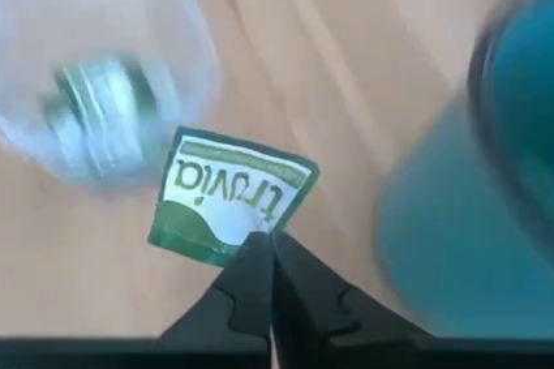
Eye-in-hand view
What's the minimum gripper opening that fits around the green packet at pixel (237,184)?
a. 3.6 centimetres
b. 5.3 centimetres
a

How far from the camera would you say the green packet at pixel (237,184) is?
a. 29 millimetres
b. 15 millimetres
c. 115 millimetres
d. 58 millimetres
c

